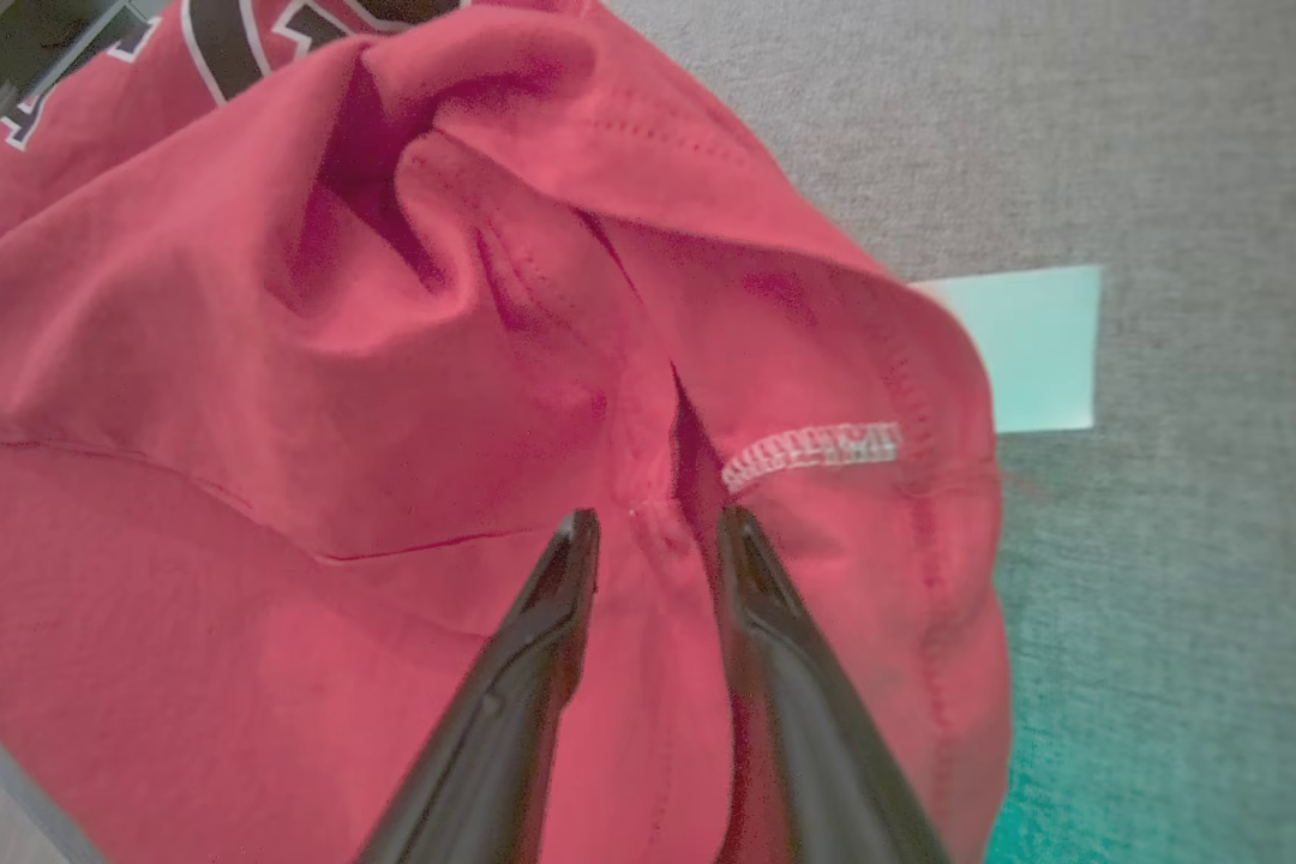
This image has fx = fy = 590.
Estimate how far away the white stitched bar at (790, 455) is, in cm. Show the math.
Physical size ≈ 3.1 cm
Edges: (724, 468), (900, 434)
Size in pixels = √((900 - 724)² + (468 - 434)²) = 179 px
Depth = focal length × physical size / size in pixels = 590 × 3.1 / 179 = 10.2 cm
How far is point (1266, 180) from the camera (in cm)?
10.4
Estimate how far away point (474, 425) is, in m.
0.123
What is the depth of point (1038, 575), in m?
0.097
